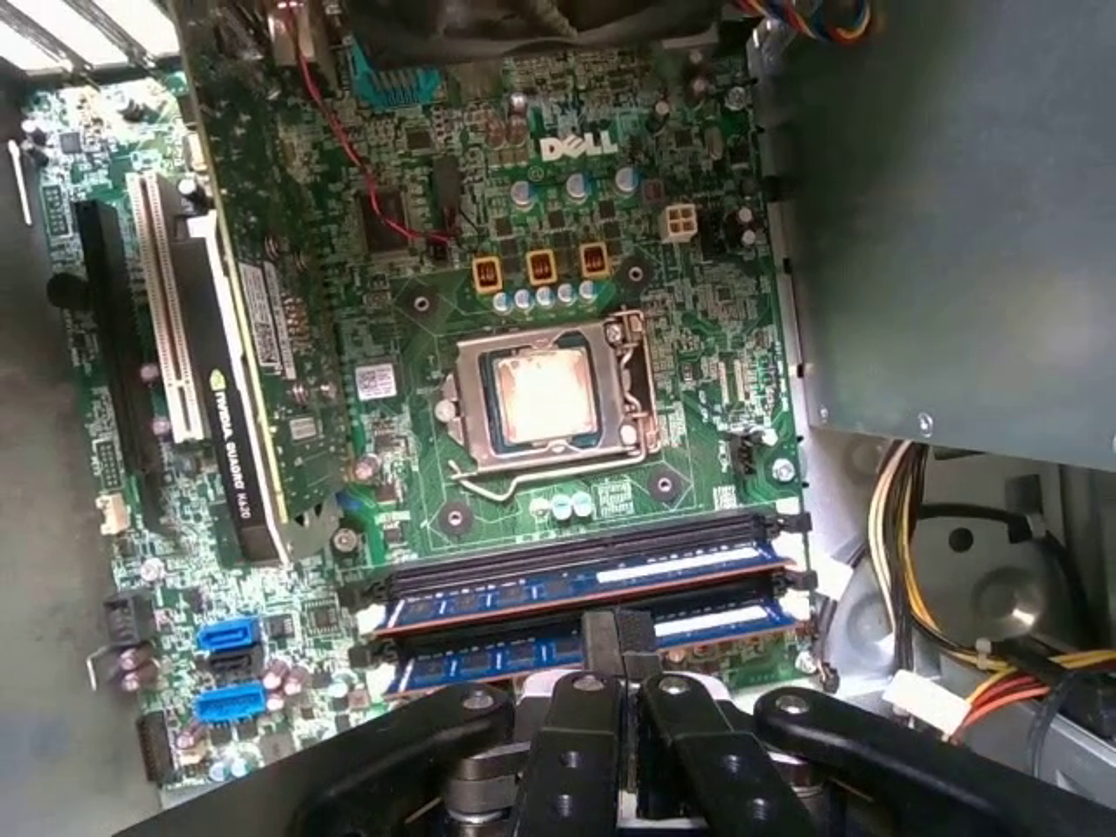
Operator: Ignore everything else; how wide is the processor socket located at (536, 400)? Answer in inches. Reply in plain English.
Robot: The estimated width of the processor socket located at (536, 400) is 1.9 in.
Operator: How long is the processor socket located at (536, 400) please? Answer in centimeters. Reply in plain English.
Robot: A ruler laid along the processor socket located at (536, 400) would read about 7.4 cm.
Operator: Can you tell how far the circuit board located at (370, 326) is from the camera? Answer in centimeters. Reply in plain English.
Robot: The range from the camera to the circuit board located at (370, 326) is 23.7 cm.
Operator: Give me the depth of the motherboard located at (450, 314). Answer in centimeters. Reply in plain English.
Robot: The depth of the motherboard located at (450, 314) is 23.7 cm.
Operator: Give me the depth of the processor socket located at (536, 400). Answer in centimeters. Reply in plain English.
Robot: The processor socket located at (536, 400) appears at a camera distance of 23.6 cm.
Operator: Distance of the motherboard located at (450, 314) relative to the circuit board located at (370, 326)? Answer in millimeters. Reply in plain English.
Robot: As the crow flies, the circuit board located at (370, 326) to the motherboard located at (450, 314) is 28 mm.
